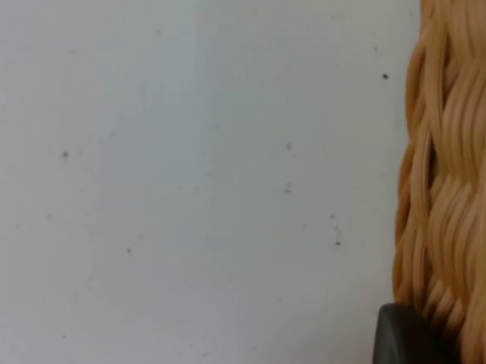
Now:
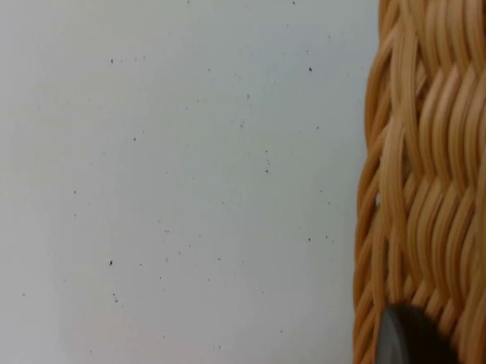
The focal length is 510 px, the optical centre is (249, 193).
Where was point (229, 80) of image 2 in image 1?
[259, 135]
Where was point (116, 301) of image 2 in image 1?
out of view
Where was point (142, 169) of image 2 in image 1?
[154, 294]
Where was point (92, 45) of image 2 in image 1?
[37, 146]
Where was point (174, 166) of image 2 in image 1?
[199, 278]
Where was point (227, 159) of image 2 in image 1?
[278, 248]
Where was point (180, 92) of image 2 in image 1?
[186, 173]
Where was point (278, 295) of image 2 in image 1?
out of view
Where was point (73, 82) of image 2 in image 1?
[24, 205]
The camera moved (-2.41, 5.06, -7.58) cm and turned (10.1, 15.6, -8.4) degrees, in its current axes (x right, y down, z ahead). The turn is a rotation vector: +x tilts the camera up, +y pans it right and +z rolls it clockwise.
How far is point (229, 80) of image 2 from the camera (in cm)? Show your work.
In image 1: (259, 135)
Lens distortion: small
Without the rotation = (259, 135) rotated by (-10.1, -15.6, 8.4) degrees = (120, 217)
Disparity in y = 217 - 80 = 137 px
Pixels from centre = 217 - 193 = 24 px
Depth = (focal length * move down - pixels from centre * move ahead) / disparity = (510 * 5.06 - 24 * (-7.58)) / 137 = (2580.6 - (-181.92)) / 137 = 2762.52 / 137 = 20.2 cm
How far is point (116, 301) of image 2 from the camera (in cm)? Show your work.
In image 1: out of view, so can't triangulate
Depth: about 19.1 cm
